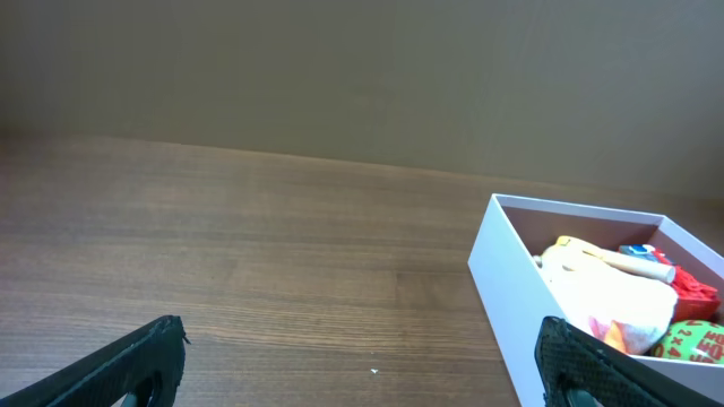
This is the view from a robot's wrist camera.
Operator: Distance of the container seen at 508,295 from camera < 50 cm?
Robot: yes
Operator: How far off is the surface at 43,94 from whoever took this picture?
Robot: 54.8 cm
Operator: Depth of the surface at 424,60 from the viewer?
Robot: 54.2 cm
Operator: How far from the surface at 43,94 is the container seen at 508,295?
Robot: 69.4 cm
